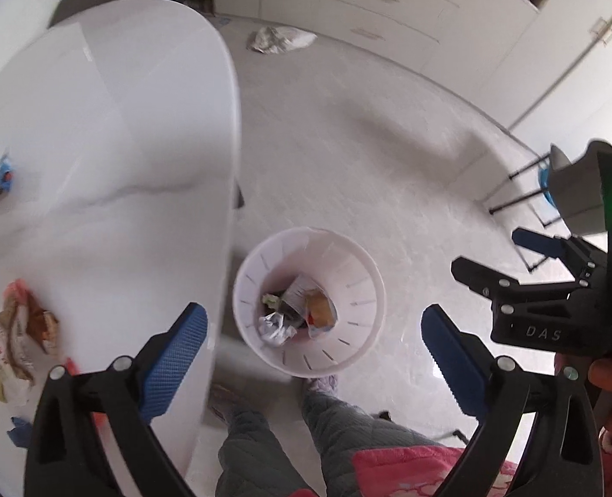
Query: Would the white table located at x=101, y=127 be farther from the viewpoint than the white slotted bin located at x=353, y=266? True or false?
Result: False
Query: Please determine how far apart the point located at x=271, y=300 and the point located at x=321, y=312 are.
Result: 117 mm
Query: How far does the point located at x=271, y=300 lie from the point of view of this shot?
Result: 601 mm
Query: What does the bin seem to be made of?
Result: It seems to be made of plastic.
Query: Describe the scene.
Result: A round-ended white table with some crumpled scraps on it stands on a pale, glossy floor, next to a white bin holding a little rubbish. Someone in grey quilted trousers is standing at the bottom of the view, with black gripper jaws with blue pads in front. White cabinets and a grey chair are in the background.
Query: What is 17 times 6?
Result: 17 times 6 is 102.
